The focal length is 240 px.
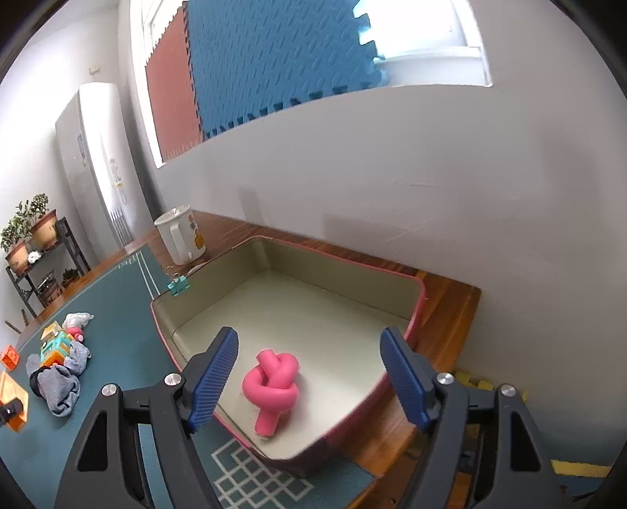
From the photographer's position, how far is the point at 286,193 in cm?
41.5

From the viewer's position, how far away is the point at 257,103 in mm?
386

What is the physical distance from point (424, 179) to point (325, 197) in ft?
0.527

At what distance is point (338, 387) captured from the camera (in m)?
0.184

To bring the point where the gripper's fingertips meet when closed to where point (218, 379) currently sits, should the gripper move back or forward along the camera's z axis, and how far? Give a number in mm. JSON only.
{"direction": "back", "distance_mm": 43}

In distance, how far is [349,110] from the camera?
244 mm

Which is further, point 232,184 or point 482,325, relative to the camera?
point 232,184

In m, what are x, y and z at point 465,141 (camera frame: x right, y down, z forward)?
(0.153, -0.121, 0.172)

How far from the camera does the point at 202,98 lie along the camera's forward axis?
0.500 m

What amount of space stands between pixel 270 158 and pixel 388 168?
22.6 cm

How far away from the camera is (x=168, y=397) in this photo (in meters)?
0.061

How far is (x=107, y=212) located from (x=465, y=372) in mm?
1666

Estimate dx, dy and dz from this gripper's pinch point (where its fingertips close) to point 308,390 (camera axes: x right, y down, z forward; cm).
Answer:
(0.0, 6.9, 5.7)

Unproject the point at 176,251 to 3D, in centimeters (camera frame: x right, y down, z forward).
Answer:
(-26.4, -3.1, 43.3)

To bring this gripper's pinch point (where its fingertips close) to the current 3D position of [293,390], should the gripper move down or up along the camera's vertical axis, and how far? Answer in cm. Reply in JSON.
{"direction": "down", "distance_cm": 5.3}

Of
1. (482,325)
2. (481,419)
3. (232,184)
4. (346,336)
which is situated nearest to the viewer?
(481,419)

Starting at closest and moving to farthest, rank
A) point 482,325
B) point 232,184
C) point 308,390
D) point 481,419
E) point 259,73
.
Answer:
point 481,419
point 308,390
point 482,325
point 259,73
point 232,184

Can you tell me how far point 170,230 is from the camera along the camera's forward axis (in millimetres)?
398

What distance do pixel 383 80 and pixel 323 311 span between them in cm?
29.6

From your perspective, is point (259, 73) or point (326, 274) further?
point (259, 73)

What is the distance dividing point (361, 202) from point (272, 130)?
195 mm

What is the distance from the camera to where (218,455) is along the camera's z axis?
141mm

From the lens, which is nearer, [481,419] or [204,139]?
[481,419]

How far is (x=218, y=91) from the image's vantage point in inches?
17.45

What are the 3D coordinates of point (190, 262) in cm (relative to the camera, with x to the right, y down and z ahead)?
(-23.8, -0.9, 45.1)

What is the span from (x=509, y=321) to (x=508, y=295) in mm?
40

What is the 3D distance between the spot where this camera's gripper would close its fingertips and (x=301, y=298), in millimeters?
161
